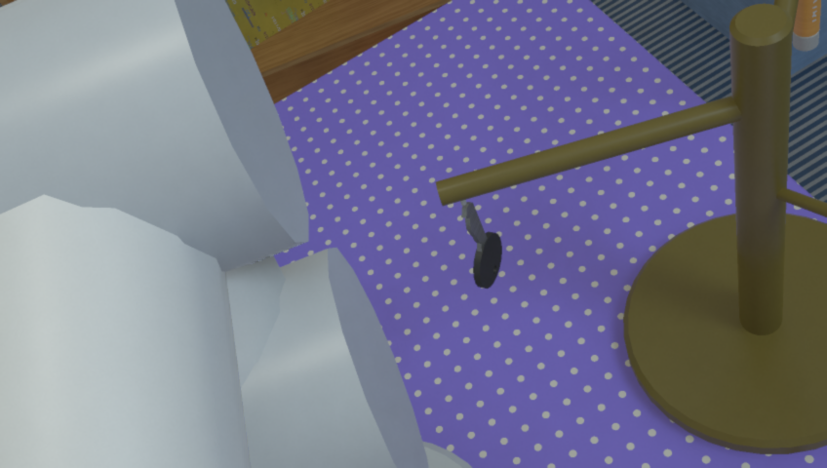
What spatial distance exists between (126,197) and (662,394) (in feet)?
1.096

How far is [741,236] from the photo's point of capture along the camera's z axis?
0.442m

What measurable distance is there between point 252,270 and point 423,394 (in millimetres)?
271

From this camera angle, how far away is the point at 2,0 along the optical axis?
1.425m

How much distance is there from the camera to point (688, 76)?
176.6 centimetres

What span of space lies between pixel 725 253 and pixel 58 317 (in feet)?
1.303

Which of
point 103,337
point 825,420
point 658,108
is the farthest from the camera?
point 658,108

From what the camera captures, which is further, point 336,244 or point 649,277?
point 336,244

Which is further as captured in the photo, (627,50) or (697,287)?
(627,50)

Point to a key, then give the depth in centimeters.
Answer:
(485, 249), 42.2 centimeters

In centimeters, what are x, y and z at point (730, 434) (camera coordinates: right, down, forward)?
(15.7, 9.9, 47.8)

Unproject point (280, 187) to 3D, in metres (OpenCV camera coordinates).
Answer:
(-0.040, -0.014, 0.293)

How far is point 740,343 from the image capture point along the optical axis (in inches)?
19.83

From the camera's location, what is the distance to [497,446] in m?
0.524

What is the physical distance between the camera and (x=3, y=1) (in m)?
1.426

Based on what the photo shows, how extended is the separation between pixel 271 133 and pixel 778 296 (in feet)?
0.939

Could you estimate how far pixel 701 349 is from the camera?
50.8 cm

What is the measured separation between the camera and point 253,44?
1681 millimetres
